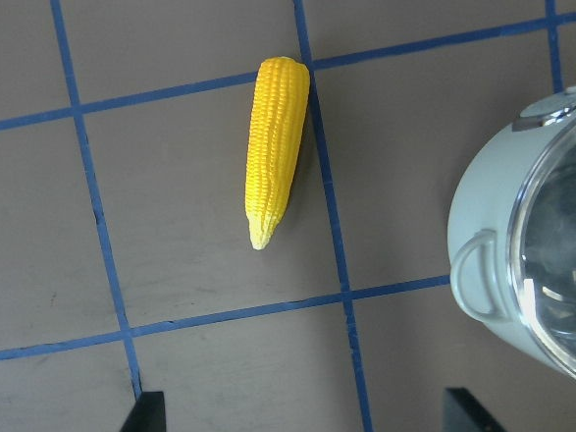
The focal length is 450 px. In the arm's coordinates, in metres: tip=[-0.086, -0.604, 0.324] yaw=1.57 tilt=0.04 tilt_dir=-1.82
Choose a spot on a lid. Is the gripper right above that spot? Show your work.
Lid: at (542, 254)
Going straight down, the gripper lands at: (287, 262)
Error right in the picture ~ 0.231 m
Error up in the picture ~ 0.014 m
Picture right, in the arm's axes = (cos(yaw), sin(yaw)) = (cos(1.57), sin(1.57)) = (0.001, 1.000)
Picture up, in the arm's axes = (-sin(yaw), cos(yaw)) = (-1.000, 0.001)
Move = error right * picture right + error up * picture up = 0.231 * (0.001, 1.000) + 0.014 * (-1.000, 0.001) = (-0.014, 0.231) m
Target = tip + move = (-0.086, -0.604) + (-0.014, 0.231) = (-0.100, -0.373) m
Length of the move = sqrt((-0.014)**2 + 0.231**2) = 0.231 m
Lined up (within 0.02 m)? 0.231 >= 0.02, so no
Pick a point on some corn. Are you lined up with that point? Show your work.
Corn: at (283, 82)
Going straight down, the gripper lands at: (287, 262)
Error right in the picture ~ -0.003 m
Error up in the picture ~ 0.172 m
Picture right, in the arm's axes = (cos(yaw), sin(yaw)) = (cos(1.57), sin(1.57)) = (0.001, 1.000)
Picture up, in the arm's axes = (-sin(yaw), cos(yaw)) = (-1.000, 0.001)
Move = error right * picture right + error up * picture up = -0.003 * (0.001, 1.000) + 0.172 * (-1.000, 0.001) = (-0.172, -0.003) m
Target = tip + move = (-0.086, -0.604) + (-0.172, -0.003) = (-0.258, -0.607) m
Length of the move = sqrt((-0.172)**2 + (-0.003)**2) = 0.172 m
Lined up (within 0.02 m)? 0.172 >= 0.02, so no
